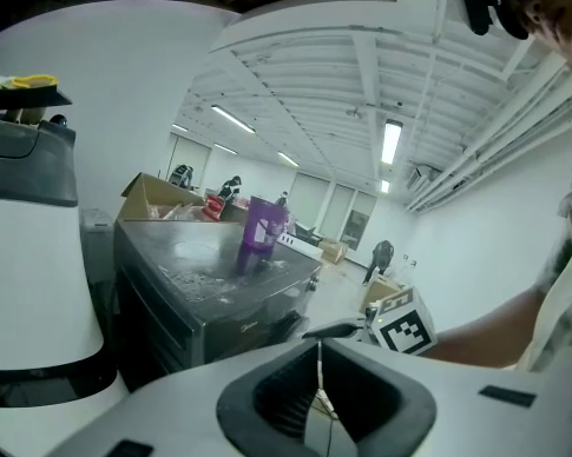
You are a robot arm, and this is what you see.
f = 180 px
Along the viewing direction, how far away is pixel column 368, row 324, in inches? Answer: Around 8.7 in
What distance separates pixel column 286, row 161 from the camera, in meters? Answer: Around 5.155 m
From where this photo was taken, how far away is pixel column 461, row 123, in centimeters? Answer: Around 131.0 cm
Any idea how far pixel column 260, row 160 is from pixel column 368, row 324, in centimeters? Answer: Around 568.5 cm
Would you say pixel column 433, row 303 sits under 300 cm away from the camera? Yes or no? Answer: Yes
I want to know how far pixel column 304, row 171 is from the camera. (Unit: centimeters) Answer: Around 513.3 cm
